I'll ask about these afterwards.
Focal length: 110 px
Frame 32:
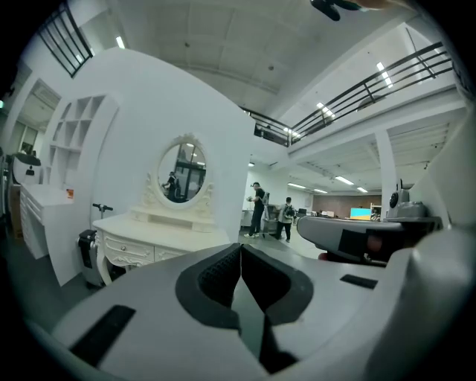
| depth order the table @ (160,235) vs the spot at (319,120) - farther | The spot at (319,120) |
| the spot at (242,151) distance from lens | 116.7 cm |
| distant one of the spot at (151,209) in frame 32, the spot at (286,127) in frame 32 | The spot at (286,127) in frame 32 |
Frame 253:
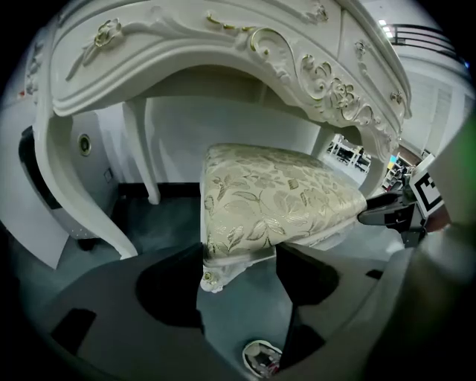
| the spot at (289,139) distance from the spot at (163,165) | 69.5 cm |
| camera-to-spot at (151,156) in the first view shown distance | 86.2 cm |
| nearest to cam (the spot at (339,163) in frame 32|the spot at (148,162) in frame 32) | The spot at (148,162) in frame 32 |
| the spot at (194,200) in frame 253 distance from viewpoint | 63.8 cm |
